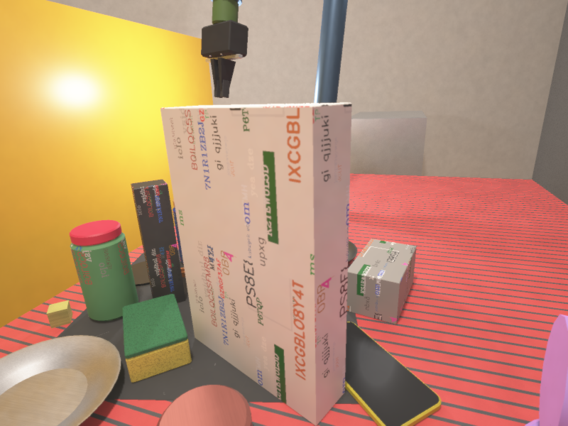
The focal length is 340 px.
Guess how far the jar at pixel x=103, y=268 is from the lens. In cm, please. Round it.
About 47 centimetres
Checking: how far is the box at pixel x=158, y=238 from my camera right now, in cm? Round it.
About 50 centimetres
i need the depth for the sponge at pixel x=154, y=337
In cm, please. Round it.
About 40 centimetres
Let me know the depth of the spot at x=258, y=400. In cm, please. Round it.
About 36 centimetres
What is the depth value of the phone at pixel x=385, y=383, in cm? Round it.
About 37 centimetres
